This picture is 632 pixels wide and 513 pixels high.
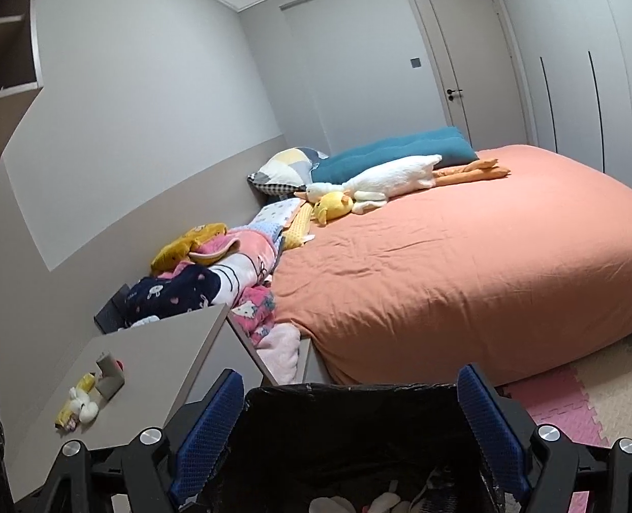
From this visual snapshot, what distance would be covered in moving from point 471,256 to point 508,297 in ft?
0.63

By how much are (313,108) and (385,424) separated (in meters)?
2.88

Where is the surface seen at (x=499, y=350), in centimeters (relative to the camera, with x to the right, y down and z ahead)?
(54.5, 27.5, 78.6)

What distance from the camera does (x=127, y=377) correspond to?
0.44m

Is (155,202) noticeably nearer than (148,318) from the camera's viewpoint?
No

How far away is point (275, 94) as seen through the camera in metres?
2.71

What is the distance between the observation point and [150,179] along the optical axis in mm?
1062

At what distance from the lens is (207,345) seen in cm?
45.6

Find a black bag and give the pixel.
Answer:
[299, 404]

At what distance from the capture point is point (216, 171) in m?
1.56

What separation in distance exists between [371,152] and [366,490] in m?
1.92

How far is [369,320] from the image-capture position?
2.812ft

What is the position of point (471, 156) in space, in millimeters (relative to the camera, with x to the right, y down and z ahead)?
(926, -636, 1672)

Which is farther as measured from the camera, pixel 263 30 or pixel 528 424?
pixel 263 30

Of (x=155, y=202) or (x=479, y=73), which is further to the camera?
(x=479, y=73)

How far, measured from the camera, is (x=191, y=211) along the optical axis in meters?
1.28

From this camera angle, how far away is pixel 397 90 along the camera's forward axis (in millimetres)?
2559

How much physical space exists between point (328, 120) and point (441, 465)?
2.89 meters
